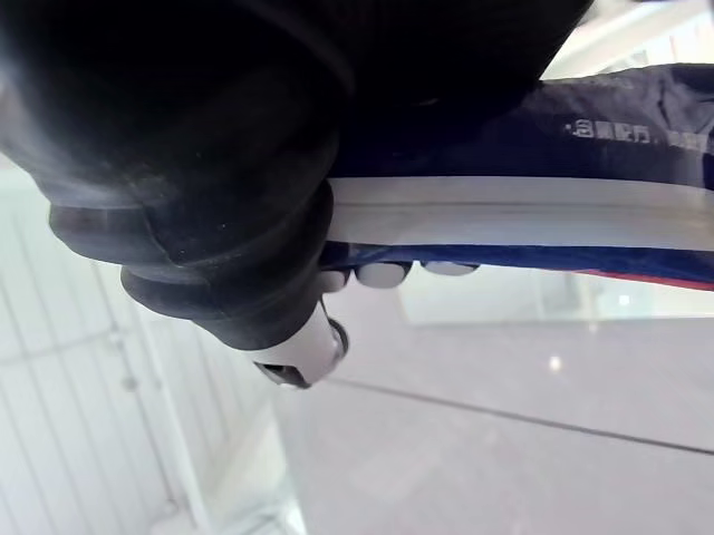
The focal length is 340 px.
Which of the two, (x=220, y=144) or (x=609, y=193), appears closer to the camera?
(x=220, y=144)

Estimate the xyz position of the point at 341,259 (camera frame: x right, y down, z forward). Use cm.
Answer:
(-0.1, -0.6, 9.0)

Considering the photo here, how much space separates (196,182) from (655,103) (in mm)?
118

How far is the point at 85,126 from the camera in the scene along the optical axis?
4.5 centimetres

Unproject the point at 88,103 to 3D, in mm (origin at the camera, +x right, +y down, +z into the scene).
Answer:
(-33, -23, 43)

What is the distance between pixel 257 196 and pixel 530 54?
0.244 feet

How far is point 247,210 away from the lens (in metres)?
0.058

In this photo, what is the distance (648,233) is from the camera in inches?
3.57

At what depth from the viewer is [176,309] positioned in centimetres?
7.3

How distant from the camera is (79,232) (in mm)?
69

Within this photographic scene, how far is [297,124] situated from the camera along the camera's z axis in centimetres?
5.9

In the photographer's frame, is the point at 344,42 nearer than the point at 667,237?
Yes

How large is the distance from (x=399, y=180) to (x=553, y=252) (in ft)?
0.163

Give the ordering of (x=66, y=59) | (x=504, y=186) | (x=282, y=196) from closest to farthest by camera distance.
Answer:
(x=66, y=59) < (x=282, y=196) < (x=504, y=186)

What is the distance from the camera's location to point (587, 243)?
0.091 metres

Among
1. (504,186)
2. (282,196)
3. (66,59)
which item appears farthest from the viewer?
(504,186)

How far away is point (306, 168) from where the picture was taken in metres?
0.064

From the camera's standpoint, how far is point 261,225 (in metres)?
0.062

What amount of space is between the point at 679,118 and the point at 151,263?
0.136 m

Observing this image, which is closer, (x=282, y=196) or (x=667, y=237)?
(x=282, y=196)

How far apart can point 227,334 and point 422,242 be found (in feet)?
0.176

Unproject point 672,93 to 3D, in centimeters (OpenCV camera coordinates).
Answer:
(8.9, -5.2, 9.0)

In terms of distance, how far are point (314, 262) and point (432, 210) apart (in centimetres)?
3.4
